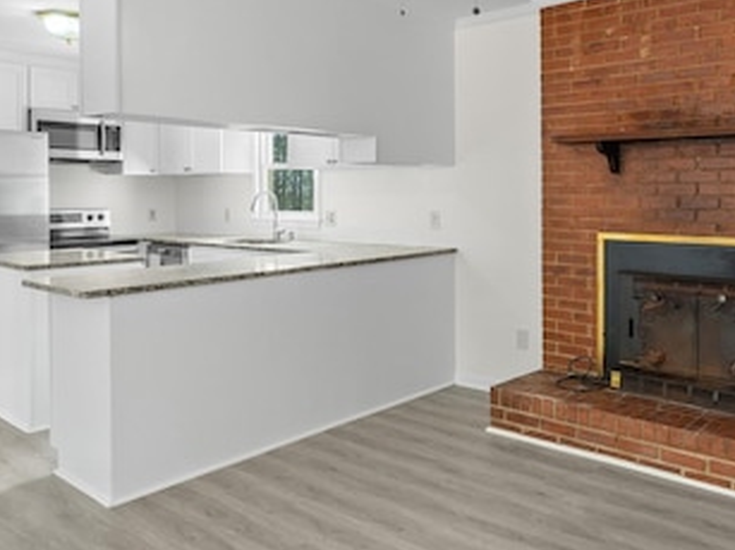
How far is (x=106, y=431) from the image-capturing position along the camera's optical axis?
3293mm

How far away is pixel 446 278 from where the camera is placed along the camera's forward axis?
15.9 ft

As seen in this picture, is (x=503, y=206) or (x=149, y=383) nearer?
(x=149, y=383)

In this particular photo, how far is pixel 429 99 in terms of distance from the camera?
181 inches

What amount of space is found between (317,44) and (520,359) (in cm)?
230

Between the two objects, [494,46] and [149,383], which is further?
[494,46]

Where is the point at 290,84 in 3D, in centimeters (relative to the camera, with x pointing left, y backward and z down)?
(40, -381, -102)

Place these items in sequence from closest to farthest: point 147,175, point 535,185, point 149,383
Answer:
point 149,383, point 535,185, point 147,175

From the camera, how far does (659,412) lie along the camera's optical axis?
3448mm

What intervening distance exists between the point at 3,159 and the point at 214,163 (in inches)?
59.5

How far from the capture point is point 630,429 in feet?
11.1

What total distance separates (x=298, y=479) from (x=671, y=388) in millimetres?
1877

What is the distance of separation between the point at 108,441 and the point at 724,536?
2.50m

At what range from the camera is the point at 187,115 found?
340cm

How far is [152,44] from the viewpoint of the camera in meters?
3.22

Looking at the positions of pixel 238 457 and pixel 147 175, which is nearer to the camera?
pixel 238 457

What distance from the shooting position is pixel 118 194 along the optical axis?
726cm

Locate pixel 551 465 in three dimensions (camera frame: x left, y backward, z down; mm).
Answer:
(-893, -3501, 894)

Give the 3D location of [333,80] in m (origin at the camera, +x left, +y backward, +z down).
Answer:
(0.18, -4.04, -1.12)

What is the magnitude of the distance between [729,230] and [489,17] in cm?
206

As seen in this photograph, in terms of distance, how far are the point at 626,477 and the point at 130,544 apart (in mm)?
2085

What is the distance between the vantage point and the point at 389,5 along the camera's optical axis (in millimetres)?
4281

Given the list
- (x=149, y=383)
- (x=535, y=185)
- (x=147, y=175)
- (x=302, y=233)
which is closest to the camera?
(x=149, y=383)
